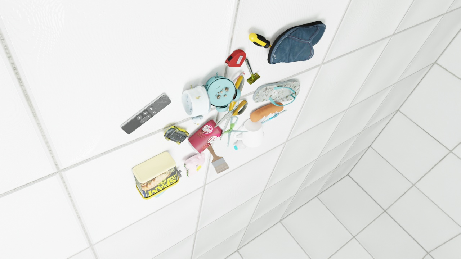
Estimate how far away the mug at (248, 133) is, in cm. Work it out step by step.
Edges: (249, 118), (249, 147)
Actual size across the line of sight ≈ 11.1 cm
Size in the image = 147 − 118 = 29 px
Focal length ≈ 330 px
Depth = focal length × actual size / size in the image = 330 × 11.1 / 29 = 126.3 cm
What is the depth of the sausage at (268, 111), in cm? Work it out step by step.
Edges: (250, 120), (282, 106)
Actual size across the line of sight ≈ 13.4 cm
Size in the image = √((282 − 250)² + (120 − 106)²) = 35 px
Depth = focal length × actual size / size in the image = 330 × 13.4 / 35 = 126.3 cm
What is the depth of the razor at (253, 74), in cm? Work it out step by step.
Edges: (245, 59), (258, 78)
Actual size across the line of sight ≈ 7.3 cm
Size in the image = √((258 − 245)² + (78 − 59)²) = 23 px
Depth = focal length × actual size / size in the image = 330 × 7.3 / 23 = 104.7 cm
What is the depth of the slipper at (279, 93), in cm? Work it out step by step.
Edges: (252, 98), (300, 89)
Actual size across the line of sight ≈ 17.9 cm
Size in the image = √((300 − 252)² + (98 − 89)²) = 49 px
Depth = focal length × actual size / size in the image = 330 × 17.9 / 49 = 120.6 cm
